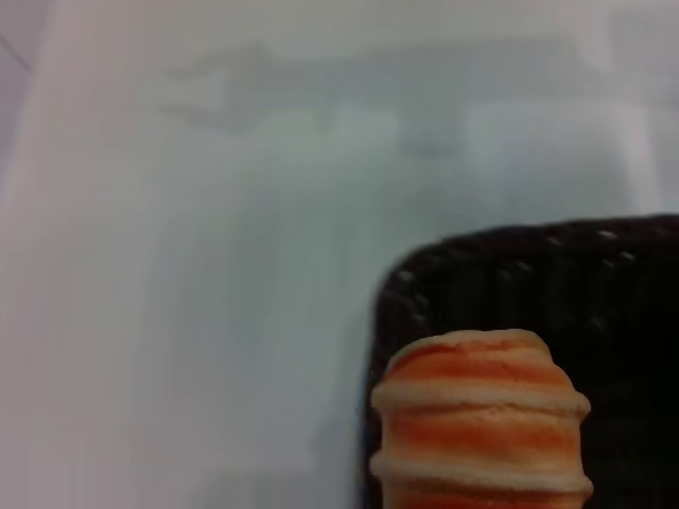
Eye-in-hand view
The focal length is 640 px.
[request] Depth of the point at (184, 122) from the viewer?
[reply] approximately 0.498 m
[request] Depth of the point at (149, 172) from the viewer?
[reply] approximately 0.486 m
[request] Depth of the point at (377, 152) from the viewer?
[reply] approximately 0.448 m
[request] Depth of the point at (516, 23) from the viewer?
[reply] approximately 0.465 m
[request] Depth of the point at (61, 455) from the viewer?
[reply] approximately 0.412 m
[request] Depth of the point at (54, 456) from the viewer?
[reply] approximately 0.413 m
